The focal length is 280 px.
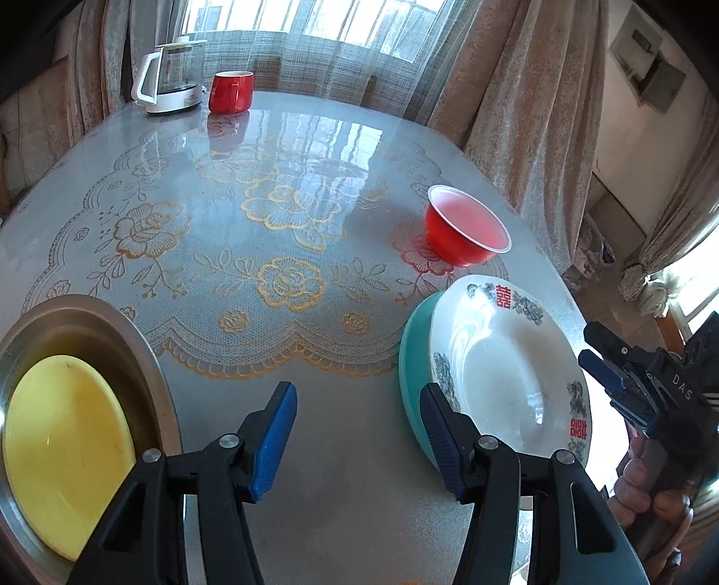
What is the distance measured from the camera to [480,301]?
217 millimetres

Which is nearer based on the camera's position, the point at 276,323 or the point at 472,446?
the point at 472,446

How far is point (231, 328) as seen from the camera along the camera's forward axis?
0.600 feet

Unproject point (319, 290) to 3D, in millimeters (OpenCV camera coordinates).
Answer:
(-31, -19, 226)

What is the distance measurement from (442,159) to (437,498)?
0.626 metres

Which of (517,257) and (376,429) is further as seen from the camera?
(517,257)

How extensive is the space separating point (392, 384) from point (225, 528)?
0.166 m

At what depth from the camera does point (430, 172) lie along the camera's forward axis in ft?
1.504

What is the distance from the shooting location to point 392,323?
0.755 feet

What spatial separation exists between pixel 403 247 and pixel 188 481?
0.930ft

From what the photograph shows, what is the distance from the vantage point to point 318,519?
0.431 feet

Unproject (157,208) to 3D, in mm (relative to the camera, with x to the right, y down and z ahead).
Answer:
(-210, -113, 220)

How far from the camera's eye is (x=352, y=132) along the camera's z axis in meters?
0.467

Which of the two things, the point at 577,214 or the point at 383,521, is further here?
the point at 577,214

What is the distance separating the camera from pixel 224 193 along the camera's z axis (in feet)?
0.850

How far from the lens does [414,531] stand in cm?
14.0

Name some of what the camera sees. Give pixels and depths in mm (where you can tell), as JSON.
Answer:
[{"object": "steel basin", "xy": [112, 333]}, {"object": "red mug", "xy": [231, 92], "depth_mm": 346}, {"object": "yellow plate", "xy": [63, 446]}, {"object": "white plate", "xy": [503, 378], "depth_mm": 217}, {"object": "red bowl", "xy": [465, 232]}, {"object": "lace-patterned tablecloth", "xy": [278, 234]}]

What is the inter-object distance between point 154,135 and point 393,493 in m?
0.580
